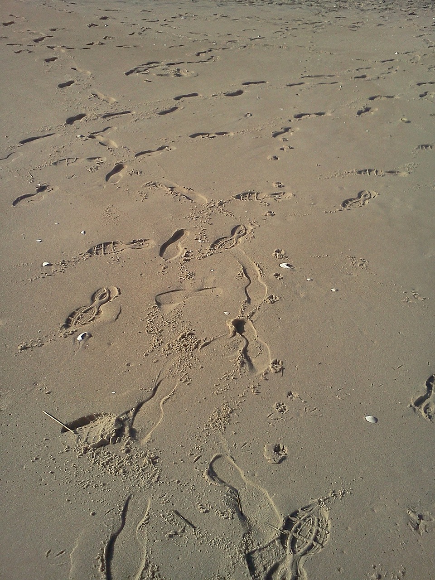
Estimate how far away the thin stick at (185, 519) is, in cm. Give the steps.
Edges: (173, 510), (195, 529)
Physical size: about 14.1 cm
Size in the image = sqrt((195 - 173)^2 + (529 - 510)^2) = 29 px
Focal length: about 460 px
Distance = focal length * physical size / size in the image = 460 * 14.1 / 29 = 223.7 cm
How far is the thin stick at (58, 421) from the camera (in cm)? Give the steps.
Edges: (42, 410), (74, 434)
Physical size: about 22.6 cm
Size in the image = sqrt((74 - 42)^2 + (434 - 410)^2) = 40 px
Distance = focal length * physical size / size in the image = 460 * 22.6 / 40 = 259.9 cm
